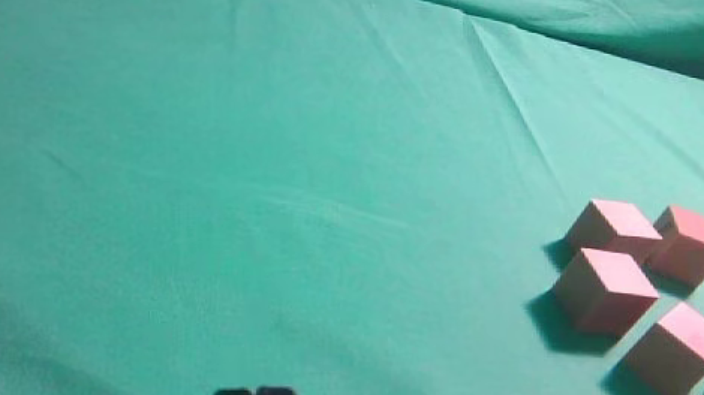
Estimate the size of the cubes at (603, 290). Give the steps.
Physical span ≈ 4.1 cm
Edges: (573, 323), (632, 260)
Span in pixels = √((632 − 573)² + (323 − 260)²) = 86 px
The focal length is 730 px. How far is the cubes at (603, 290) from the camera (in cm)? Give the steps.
Depth = focal length × physical span / span in pixels = 730 × 4.1 / 86 = 34.8 cm
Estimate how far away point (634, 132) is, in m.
0.533
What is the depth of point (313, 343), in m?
0.300
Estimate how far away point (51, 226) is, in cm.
31.5
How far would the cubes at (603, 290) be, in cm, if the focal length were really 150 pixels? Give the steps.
Depth = focal length × physical span / span in pixels = 150 × 4.1 / 86 = 7.2 cm
